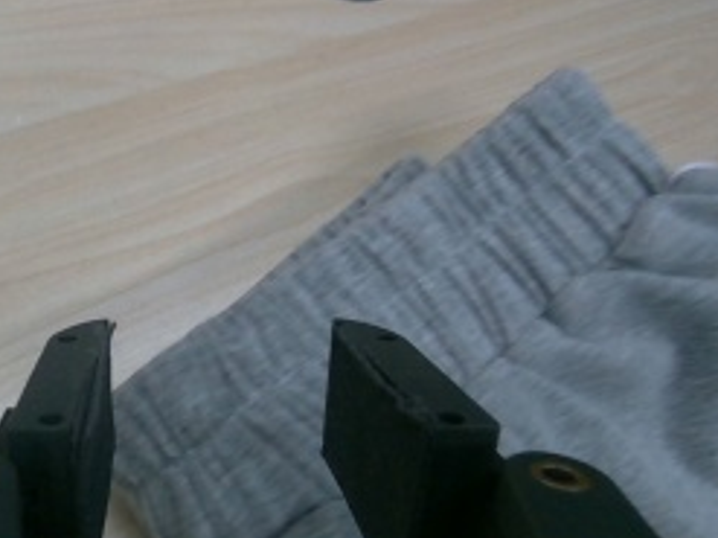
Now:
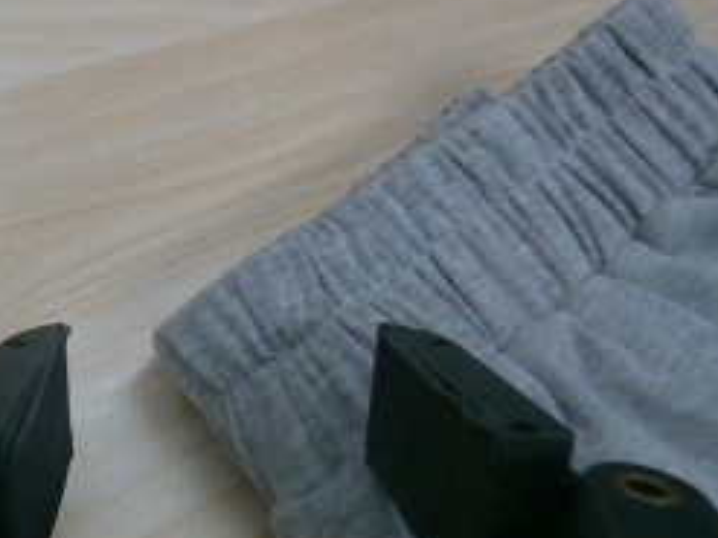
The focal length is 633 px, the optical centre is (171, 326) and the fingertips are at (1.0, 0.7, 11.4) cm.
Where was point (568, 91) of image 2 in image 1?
[488, 168]
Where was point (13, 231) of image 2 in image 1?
out of view
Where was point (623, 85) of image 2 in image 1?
[539, 164]
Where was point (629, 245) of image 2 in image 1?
[533, 326]
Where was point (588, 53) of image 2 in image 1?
[506, 132]
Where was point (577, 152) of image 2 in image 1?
[494, 228]
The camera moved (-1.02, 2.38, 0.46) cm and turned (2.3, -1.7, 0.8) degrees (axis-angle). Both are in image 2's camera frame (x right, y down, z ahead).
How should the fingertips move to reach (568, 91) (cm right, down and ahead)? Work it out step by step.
Same point in image 1: (488, 168)
Lens distortion: small
Corrected for the turn = (488, 168) rotated by (-2.3, 1.7, -0.8) degrees = (507, 188)
Disparity in y = 188 − 91 = 97 px
Pixels from centre = 188 − 326 = -138 px
Depth = (focal length × move down − pixels from centre × move ahead) / disparity = (633 × 2.38 − (-138) × 0.46) / 97 = (1506.54 − (-63.48)) / 97 = 1570.02 / 97 = 16.2 cm
Right of the camera ≈ 10.3 cm
Down from the camera ≈ -6.1 cm
From the fingertips = (right, down, depth) − fingertips = (10.3, -6.1, 16.2) − (1.0, 0.7, 11.4) = (9.3, -6.8, 4.8) cm
Would closing now pinch that exact spot? no
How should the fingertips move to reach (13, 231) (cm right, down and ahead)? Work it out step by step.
Same point in image 1: out of view, so can't triangulate
Depth by eye ≈ 15.6 cm
Right of the camera = (x − centre x) × depth / focal length = (13 − 171) × 15.6 / 633 = -3.9 cm
Down from the camera = (y − centre y) × depth / focal length = (231 − 326) × 15.6 / 633 = -2.3 cm
From the fingertips = (right, down, depth) − fingertips = (-3.9, -2.3, 15.6) − (1.0, 0.7, 11.4) = (-4.9, -3.0, 4.2) cm
Would closing now pinch that exact spot? no
